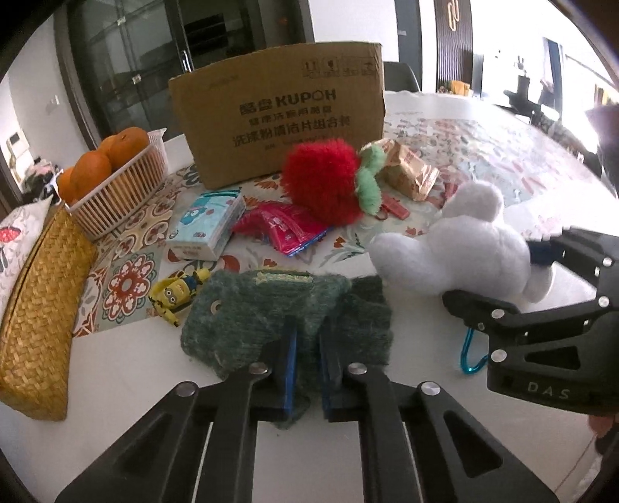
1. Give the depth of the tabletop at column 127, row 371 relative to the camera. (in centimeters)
13.7 cm
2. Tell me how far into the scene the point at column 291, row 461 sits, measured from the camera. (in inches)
3.8 in
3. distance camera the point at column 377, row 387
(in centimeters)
6.6 cm
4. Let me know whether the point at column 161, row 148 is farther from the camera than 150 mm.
yes
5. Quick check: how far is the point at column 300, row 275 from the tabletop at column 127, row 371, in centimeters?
16.3 cm
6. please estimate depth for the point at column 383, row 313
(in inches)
5.1 in
